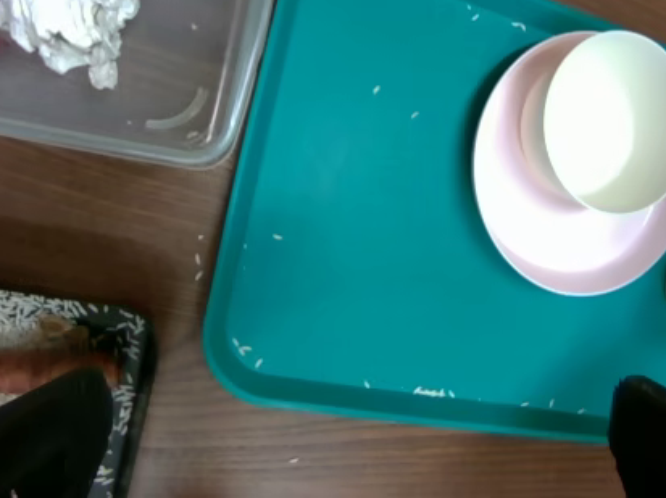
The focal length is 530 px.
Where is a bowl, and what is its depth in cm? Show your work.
Pixel: (616, 102)
Opposite edges: (617, 31), (617, 213)
Span in the image = 213 − 31 = 182 px
Actual span ≈ 12.5 cm
Depth = focal length × actual span / span in the image = 530 × 12.5 / 182 = 36.4 cm
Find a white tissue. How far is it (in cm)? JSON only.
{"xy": [68, 4], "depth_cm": 25.7}
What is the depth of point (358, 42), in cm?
33.8
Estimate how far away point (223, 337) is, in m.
0.326
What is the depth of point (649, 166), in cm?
37.8
